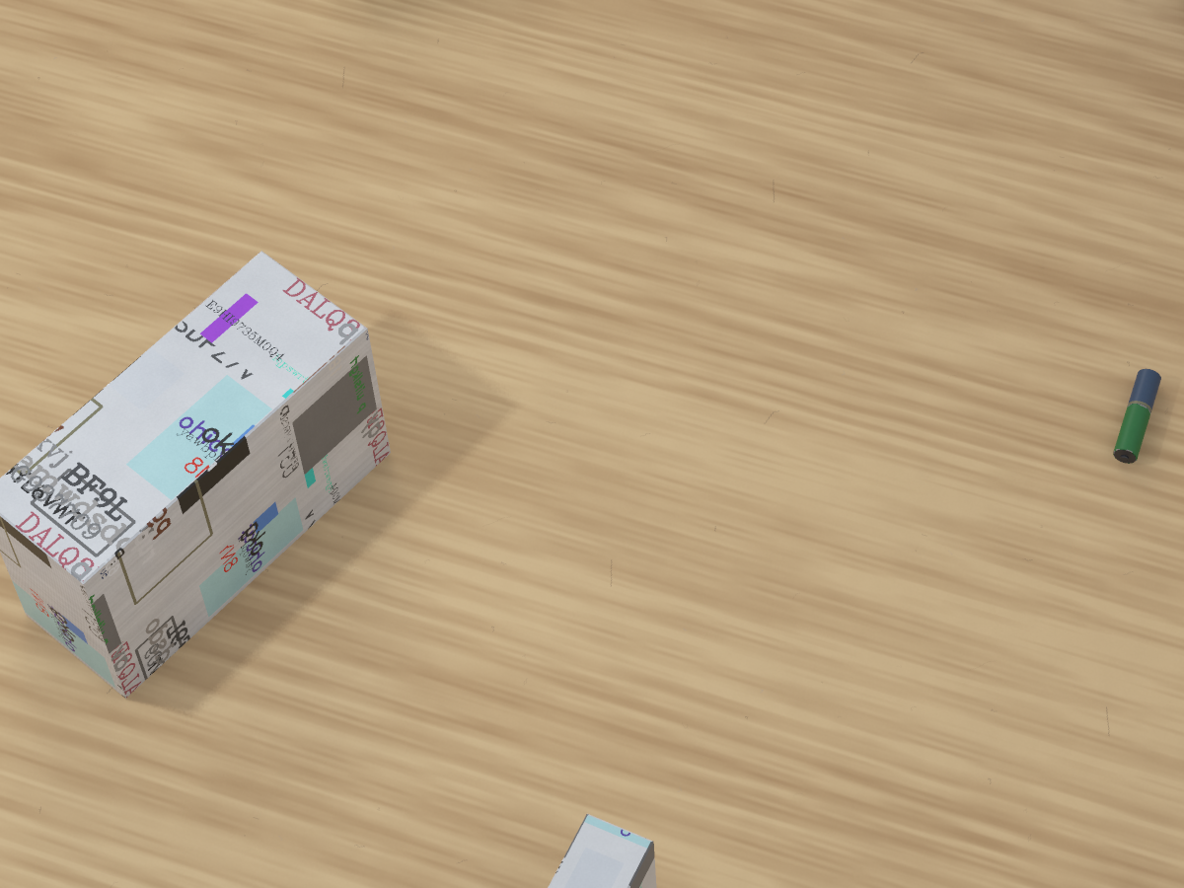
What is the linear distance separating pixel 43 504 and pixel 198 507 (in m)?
0.061

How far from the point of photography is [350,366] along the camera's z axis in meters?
1.215

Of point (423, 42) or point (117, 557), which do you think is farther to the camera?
point (423, 42)

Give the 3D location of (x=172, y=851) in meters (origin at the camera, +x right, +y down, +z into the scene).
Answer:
(-0.168, 0.163, 1.187)

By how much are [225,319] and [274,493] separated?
7.5 cm

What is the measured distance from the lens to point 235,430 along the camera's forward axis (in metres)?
1.182

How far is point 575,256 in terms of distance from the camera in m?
1.340

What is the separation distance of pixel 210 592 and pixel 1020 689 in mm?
336

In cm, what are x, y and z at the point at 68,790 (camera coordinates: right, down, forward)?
(-21.3, 14.1, 120.4)

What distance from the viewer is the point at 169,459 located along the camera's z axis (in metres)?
1.176

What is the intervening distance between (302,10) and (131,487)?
1.136 feet

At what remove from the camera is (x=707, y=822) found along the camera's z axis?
1.183m

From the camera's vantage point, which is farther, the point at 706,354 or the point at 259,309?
the point at 706,354

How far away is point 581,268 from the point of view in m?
1.336

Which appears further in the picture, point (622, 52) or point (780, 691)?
point (622, 52)

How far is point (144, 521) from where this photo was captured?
3.808ft

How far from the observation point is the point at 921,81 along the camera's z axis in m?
1.387
